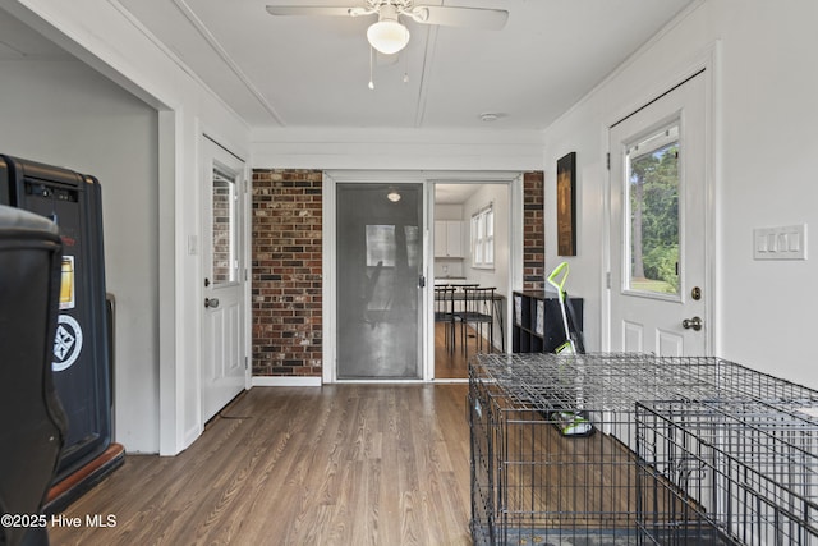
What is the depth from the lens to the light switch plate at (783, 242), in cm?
164.2
